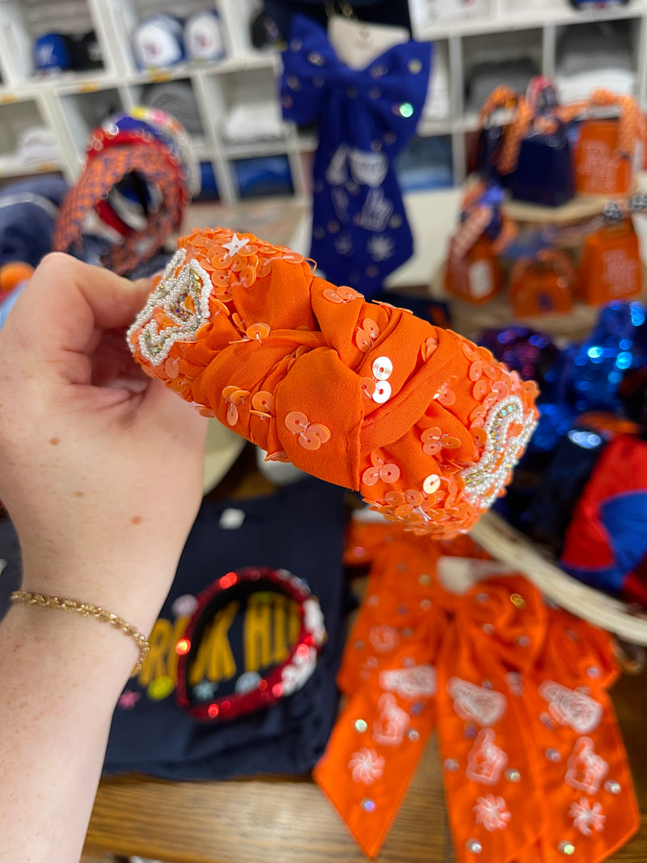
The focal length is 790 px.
viewer distance to the spot at pixel column 52, row 471: 38.9 cm
nearest to cam (the red and blue beaded headband seen at column 249, row 683|the gold chain bracelet): the gold chain bracelet
viewer distance to the navy fabric bow with print seen at column 357, row 151: 79.0 cm
